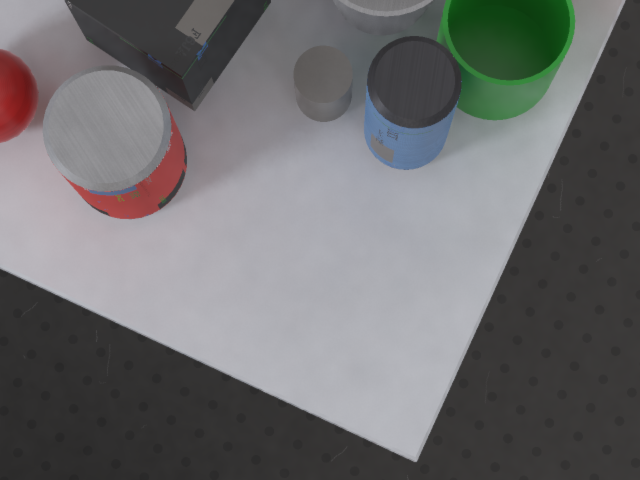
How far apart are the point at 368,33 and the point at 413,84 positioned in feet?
0.49

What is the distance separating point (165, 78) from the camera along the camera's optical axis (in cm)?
102.8

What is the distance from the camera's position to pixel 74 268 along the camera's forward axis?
106.4 centimetres

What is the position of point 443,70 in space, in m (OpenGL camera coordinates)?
(0.069, 0.095, -0.942)

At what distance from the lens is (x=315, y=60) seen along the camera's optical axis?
1027 millimetres

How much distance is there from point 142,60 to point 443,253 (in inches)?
8.78

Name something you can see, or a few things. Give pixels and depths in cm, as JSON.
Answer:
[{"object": "can", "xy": [410, 101], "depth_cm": 94.0}]

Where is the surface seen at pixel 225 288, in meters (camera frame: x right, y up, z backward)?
(-0.059, -0.030, -1.061)

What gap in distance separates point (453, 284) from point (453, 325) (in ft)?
0.09

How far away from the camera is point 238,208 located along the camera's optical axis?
106.8 cm

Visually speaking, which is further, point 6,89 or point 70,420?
point 70,420

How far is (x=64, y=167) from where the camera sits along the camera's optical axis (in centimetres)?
96.1

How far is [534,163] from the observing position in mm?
1070

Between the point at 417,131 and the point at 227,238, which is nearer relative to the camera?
the point at 417,131

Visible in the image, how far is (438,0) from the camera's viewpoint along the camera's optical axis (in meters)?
1.09

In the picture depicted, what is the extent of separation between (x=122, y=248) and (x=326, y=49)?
7.12 inches

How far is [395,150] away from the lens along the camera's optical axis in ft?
3.32
